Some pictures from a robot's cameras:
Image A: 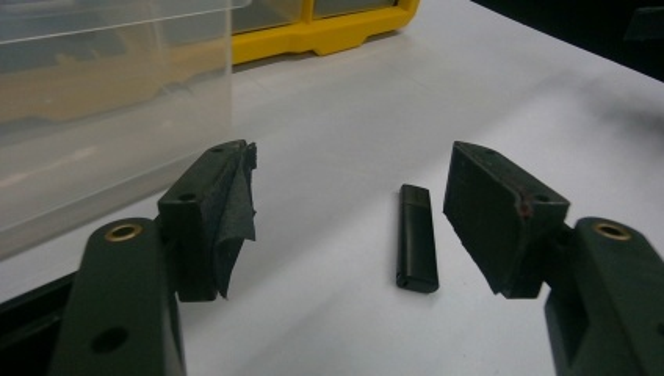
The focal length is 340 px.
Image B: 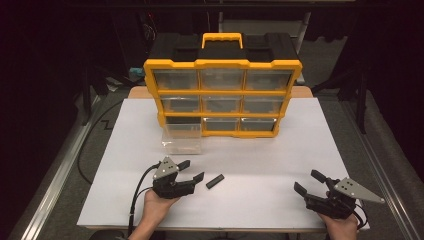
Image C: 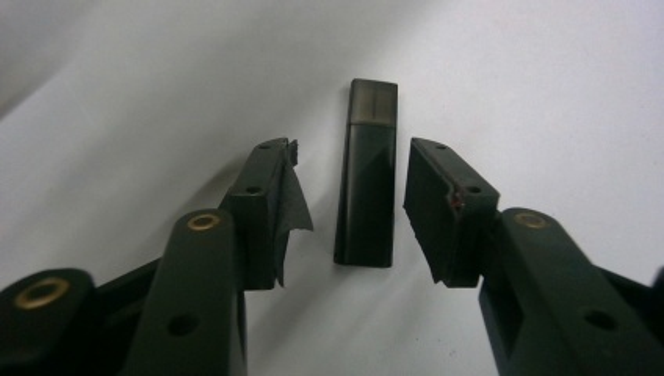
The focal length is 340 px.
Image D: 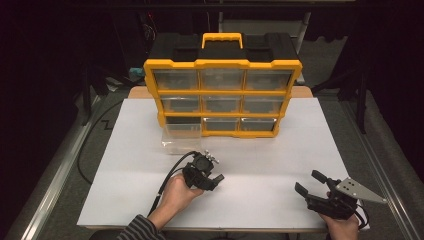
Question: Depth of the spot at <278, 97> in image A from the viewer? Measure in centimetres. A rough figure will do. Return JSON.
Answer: {"result_cm": 24}

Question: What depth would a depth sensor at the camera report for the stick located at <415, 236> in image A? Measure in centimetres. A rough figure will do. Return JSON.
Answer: {"result_cm": 16}

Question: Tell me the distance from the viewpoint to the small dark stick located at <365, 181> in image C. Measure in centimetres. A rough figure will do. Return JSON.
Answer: {"result_cm": 11}

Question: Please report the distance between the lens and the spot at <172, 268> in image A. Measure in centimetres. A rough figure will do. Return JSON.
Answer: {"result_cm": 8}

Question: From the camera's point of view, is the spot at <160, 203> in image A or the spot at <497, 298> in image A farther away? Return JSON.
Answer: {"result": "spot at <497, 298> in image A"}

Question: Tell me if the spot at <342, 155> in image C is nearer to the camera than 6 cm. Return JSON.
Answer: {"result": false}

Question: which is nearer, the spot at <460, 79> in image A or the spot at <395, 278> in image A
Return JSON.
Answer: {"result": "spot at <395, 278> in image A"}

